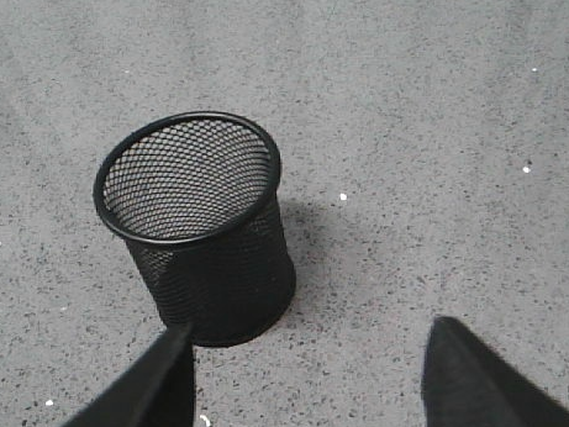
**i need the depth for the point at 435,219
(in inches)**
About 14.7 in

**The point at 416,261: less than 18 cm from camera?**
No

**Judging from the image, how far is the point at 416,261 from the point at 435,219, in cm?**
About 3.5 cm

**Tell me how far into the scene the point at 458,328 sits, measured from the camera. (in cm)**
About 10.6 cm

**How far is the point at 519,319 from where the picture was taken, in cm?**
About 32.0 cm

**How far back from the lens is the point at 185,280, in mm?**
About 286 mm

